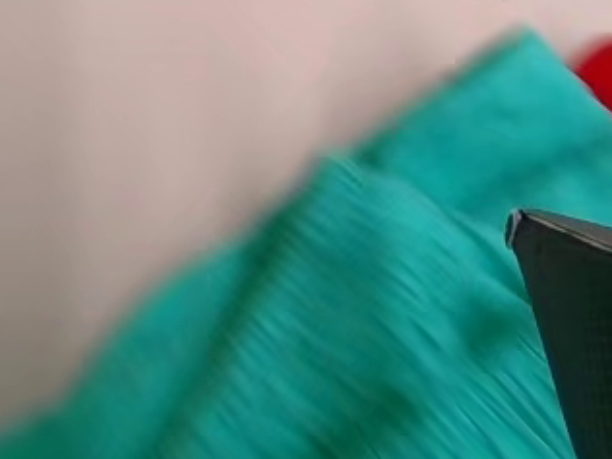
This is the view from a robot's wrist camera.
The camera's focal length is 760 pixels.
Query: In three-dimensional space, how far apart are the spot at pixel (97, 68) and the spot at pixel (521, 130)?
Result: 10.4 centimetres.
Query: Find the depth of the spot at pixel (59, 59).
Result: 18.7 centimetres.
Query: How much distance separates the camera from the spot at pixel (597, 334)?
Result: 8.7 centimetres.
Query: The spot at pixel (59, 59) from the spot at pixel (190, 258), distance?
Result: 6.5 centimetres.
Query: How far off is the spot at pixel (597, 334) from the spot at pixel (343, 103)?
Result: 11.7 centimetres.
